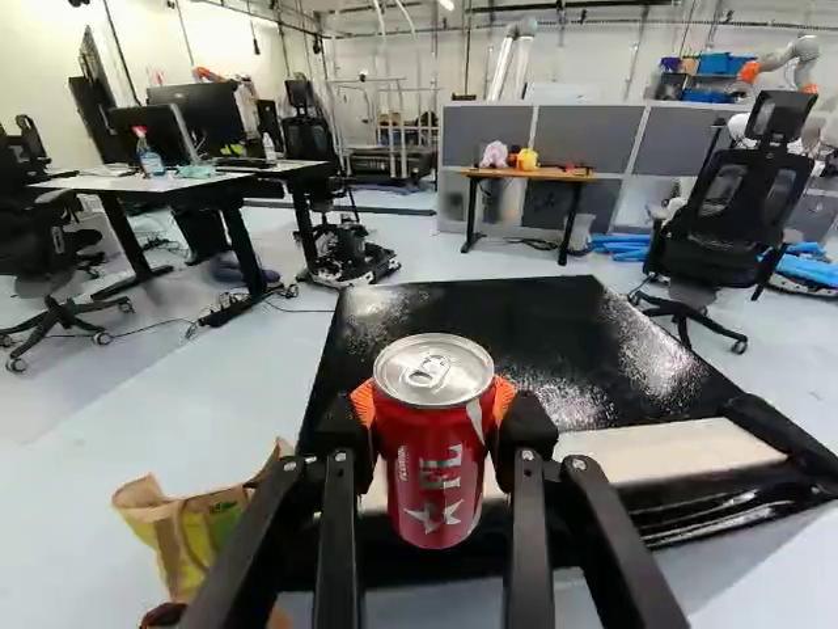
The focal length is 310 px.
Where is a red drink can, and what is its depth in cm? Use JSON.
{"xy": [432, 447], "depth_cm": 13.5}
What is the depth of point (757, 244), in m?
1.50
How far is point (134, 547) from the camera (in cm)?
88.9
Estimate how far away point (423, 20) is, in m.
6.03
